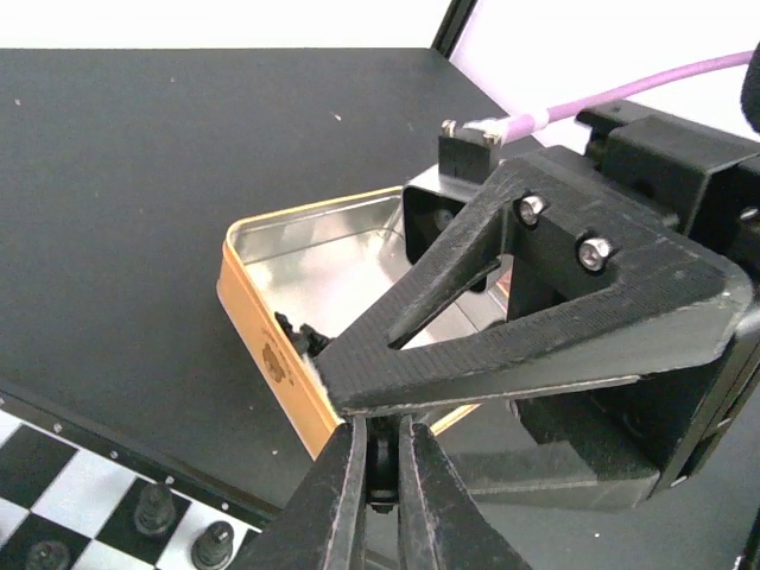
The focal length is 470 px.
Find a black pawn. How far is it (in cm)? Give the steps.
Position in the image: (211, 546)
Edges: (192, 545), (232, 545)
Span in the image = 232 - 192 = 40 px
Real span ≈ 1.8 cm
Distance from the camera = focal length × real span / span in the image = 470 × 1.8 / 40 = 21.1 cm
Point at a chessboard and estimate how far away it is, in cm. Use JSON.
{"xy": [67, 495], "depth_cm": 22.1}
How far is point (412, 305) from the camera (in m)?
0.106
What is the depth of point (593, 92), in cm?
67.1
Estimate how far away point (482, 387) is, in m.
0.091
